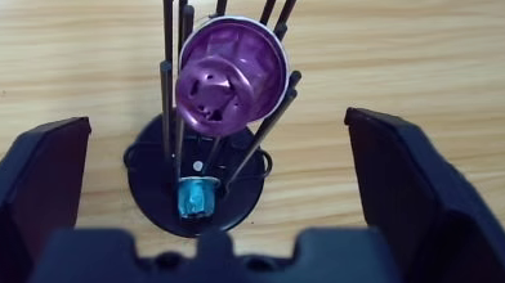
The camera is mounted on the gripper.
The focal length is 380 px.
depth to the teal capsule - 9 in.
width (the teal capsule) - 1 in.
